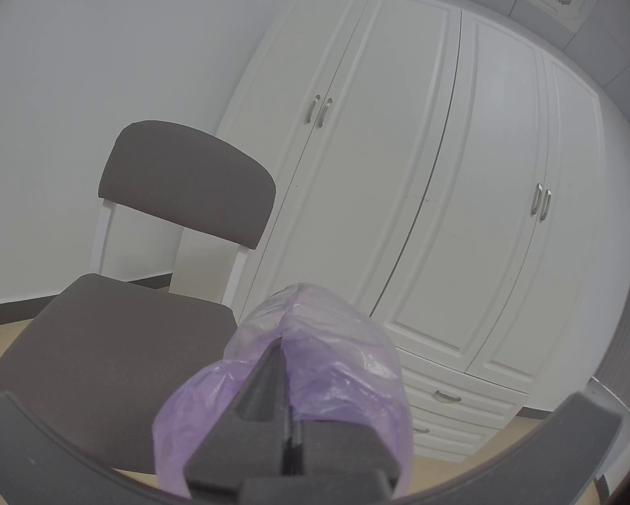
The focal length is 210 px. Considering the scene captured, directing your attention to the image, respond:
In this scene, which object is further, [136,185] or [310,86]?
[310,86]

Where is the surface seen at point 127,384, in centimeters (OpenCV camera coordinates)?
(-23.6, 18.1, 18.0)

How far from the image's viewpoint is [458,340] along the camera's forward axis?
574 mm

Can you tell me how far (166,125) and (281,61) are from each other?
1.979ft

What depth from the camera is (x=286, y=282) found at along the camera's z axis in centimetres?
68.6

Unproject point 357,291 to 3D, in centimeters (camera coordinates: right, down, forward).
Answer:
(13.2, 11.9, 63.4)

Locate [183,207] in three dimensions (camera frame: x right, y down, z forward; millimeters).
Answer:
(-269, -89, 368)

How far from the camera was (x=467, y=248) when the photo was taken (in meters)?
0.547

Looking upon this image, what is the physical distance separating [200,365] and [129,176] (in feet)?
1.236

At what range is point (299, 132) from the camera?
2.046 ft

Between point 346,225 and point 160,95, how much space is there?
83.3cm

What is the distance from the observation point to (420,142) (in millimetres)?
544

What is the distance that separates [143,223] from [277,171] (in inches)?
27.11

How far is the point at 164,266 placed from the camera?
971mm

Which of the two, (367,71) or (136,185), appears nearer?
(136,185)

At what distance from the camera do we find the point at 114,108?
1.318ft

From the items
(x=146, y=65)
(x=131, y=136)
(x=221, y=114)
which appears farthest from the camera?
(x=221, y=114)

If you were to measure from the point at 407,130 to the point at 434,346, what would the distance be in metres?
0.669

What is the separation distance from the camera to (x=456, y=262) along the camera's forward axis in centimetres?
55.9

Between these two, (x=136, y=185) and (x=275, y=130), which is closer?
(x=136, y=185)

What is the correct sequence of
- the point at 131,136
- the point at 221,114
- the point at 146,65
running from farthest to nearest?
the point at 221,114 → the point at 146,65 → the point at 131,136

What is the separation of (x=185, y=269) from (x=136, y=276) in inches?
13.36

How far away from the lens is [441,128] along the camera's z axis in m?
0.523
